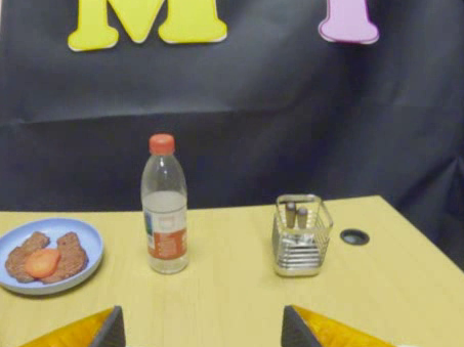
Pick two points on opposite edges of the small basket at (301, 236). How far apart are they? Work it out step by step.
True size: about 8.3 cm
Edges: (272, 236), (328, 236)
Size in the image = 328 - 272 = 56 px
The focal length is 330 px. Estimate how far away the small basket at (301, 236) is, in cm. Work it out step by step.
Distance = focal length * true size / size in the image = 330 * 8.3 / 56 = 48.9 cm
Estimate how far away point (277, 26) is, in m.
0.677
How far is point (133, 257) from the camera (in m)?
0.534
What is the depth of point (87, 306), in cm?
40.3
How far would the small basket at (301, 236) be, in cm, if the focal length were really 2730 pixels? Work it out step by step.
Distance = focal length * true size / size in the image = 2730 * 8.3 / 56 = 404.6 cm
